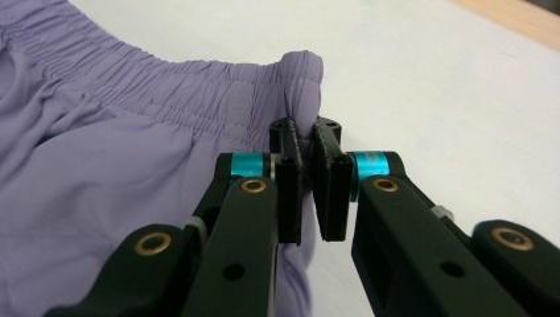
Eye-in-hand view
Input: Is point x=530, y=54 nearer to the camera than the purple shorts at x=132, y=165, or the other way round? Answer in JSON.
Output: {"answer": "purple shorts at x=132, y=165"}
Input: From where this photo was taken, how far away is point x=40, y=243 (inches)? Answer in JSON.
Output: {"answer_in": 4.5}
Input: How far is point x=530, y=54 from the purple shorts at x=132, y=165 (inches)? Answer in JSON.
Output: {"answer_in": 10.6}
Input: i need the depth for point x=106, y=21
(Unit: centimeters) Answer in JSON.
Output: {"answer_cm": 19.3}
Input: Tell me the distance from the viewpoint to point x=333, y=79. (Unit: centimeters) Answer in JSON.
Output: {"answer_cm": 18.4}
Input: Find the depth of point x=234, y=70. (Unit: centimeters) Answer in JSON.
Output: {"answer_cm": 16.1}
